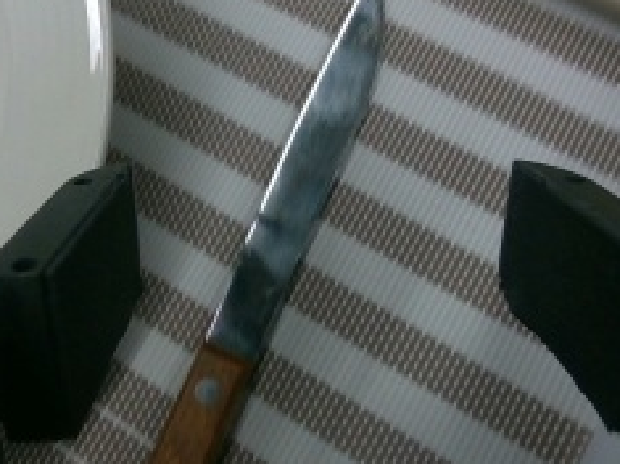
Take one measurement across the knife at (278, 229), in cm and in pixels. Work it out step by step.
True size ≈ 1.5 cm
Edges: (253, 219), (309, 243)
Apparent size = √((309 − 253)² + (243 − 219)²) = 61 px
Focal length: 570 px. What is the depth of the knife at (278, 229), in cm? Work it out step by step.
Distance = focal length × true size ÷ apparent size = 570 × 1.5 ÷ 61 = 14.0 cm
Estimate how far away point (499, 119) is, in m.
0.148
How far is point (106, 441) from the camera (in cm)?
14.2
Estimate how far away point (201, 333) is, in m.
0.145
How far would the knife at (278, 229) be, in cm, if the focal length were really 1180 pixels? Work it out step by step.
Distance = focal length × true size ÷ apparent size = 1180 × 1.5 ÷ 61 = 29.0 cm
